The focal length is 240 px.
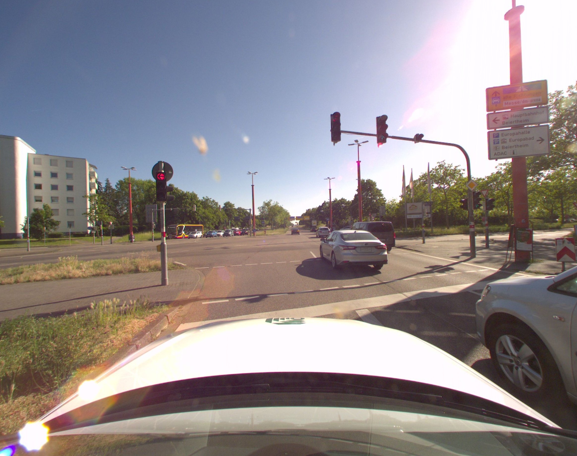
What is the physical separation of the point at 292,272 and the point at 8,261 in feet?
66.1

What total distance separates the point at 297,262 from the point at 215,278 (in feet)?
14.0

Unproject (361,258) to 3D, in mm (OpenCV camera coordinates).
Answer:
(2383, 980, 7910)

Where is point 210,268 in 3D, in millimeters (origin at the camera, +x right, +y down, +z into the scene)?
(-3198, 1623, 9687)

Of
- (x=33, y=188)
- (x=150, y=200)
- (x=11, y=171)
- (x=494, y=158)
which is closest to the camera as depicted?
(x=494, y=158)

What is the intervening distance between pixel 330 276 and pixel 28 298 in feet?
26.0

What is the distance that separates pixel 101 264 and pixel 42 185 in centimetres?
6369

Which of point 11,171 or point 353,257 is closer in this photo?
point 353,257

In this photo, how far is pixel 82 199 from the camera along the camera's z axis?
55.2m

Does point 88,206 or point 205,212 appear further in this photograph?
point 205,212

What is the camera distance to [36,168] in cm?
5107

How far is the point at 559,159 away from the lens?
24.2m

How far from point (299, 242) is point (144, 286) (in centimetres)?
1929

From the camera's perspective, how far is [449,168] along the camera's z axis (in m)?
36.5

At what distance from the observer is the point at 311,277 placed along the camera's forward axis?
7.53 m

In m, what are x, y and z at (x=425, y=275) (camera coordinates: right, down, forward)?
(4.23, 1.45, 7.55)

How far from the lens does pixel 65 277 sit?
8298 millimetres

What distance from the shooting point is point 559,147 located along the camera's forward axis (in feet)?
75.1

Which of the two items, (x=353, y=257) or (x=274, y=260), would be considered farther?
(x=274, y=260)

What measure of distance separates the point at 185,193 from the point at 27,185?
31.6m

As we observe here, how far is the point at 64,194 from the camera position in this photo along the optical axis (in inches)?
2108

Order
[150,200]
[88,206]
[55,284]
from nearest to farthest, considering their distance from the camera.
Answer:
[55,284], [88,206], [150,200]

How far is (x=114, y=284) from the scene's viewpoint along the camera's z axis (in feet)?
22.8
